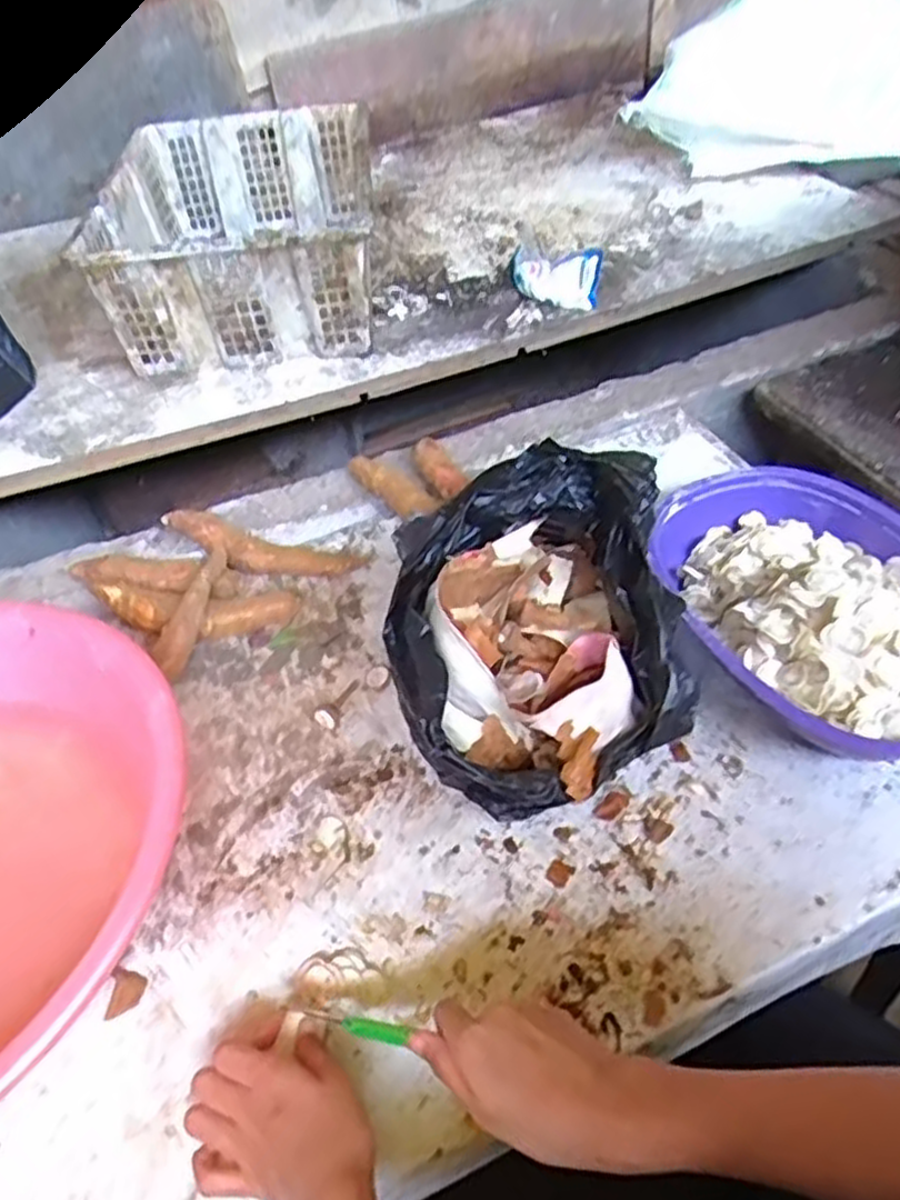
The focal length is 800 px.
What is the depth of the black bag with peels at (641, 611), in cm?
63.3
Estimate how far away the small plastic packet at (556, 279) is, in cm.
103.5
